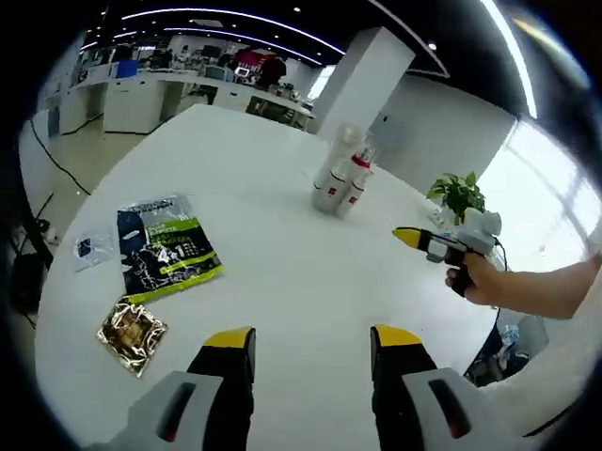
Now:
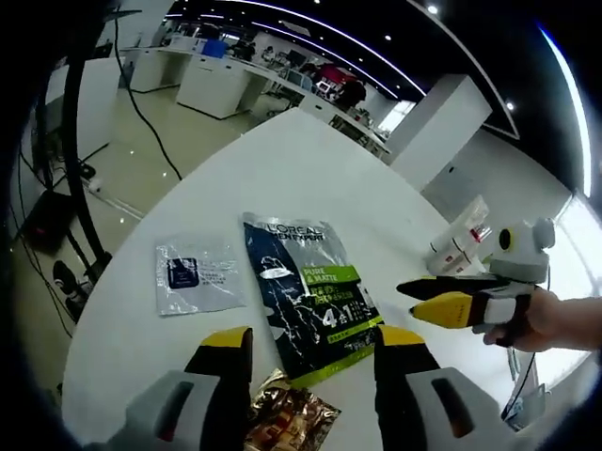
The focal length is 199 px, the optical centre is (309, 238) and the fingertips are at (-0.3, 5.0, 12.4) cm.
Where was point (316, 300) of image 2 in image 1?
[153, 245]
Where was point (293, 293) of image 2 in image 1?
[139, 244]
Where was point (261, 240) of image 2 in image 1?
[126, 217]
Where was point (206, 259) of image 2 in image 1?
[96, 237]
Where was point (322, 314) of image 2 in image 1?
[158, 254]
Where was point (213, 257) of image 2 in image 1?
[100, 235]
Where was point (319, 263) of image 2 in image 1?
[163, 221]
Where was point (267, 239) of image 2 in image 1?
[130, 216]
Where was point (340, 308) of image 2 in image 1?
[172, 248]
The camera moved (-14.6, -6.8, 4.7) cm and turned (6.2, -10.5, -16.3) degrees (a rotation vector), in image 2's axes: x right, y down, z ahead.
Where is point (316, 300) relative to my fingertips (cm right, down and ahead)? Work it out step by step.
Same point in image 1: (153, 245)
Lens distortion: too large to triangulate
Depth ≈ 16.1 cm
Right of the camera ≈ 0.6 cm
Down from the camera ≈ 5.2 cm
From the fingertips = (right, down, depth) - fingertips = (0.6, 5.2, 16.1) - (-0.3, 5.0, 12.4) = (0.9, 0.2, 3.7) cm
Between the fingers? no
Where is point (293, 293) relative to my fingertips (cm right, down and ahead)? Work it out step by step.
Same point in image 1: (139, 244)
Lens distortion: too large to triangulate
Depth ≈ 15.4 cm
Right of the camera ≈ -1.3 cm
Down from the camera ≈ 4.4 cm
From the fingertips = (right, down, depth) - fingertips = (-1.3, 4.4, 15.4) - (-0.3, 5.0, 12.4) = (-1.0, -0.6, 3.0) cm
Between the fingers? no
